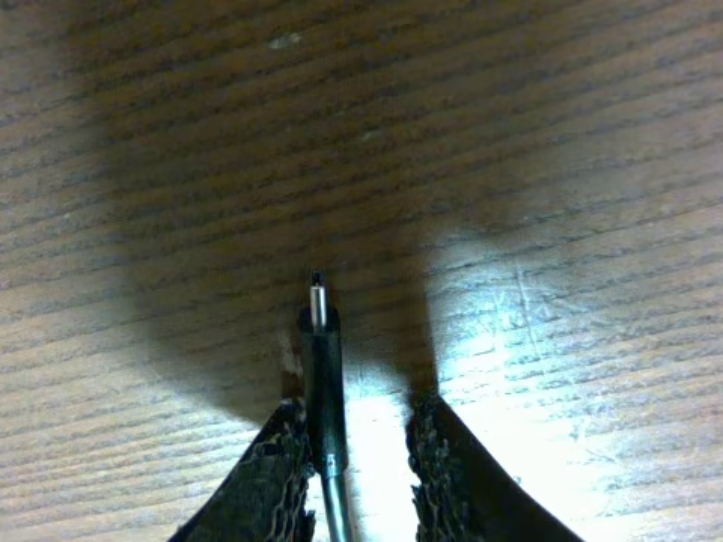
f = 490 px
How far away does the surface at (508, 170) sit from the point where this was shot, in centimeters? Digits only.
7.5
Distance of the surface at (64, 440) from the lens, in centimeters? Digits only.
9.7
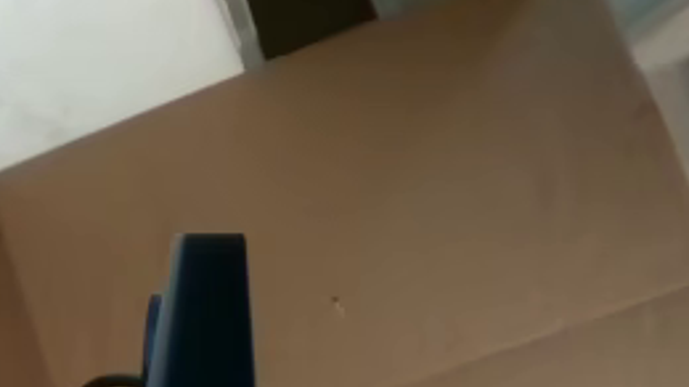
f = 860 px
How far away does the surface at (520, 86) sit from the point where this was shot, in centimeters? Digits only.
103.1
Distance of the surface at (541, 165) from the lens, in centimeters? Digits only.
102.4
